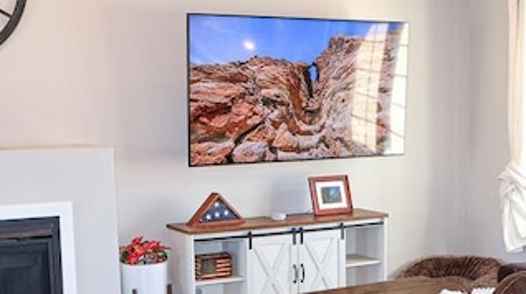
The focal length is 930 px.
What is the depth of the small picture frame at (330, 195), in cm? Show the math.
Opposite edges: (310, 195), (351, 195)
Real size ~ 28.2 cm
Apparent size = 351 - 310 = 41 px
Depth = focal length * real size / apparent size = 930 * 28.2 / 41 = 639.7 cm
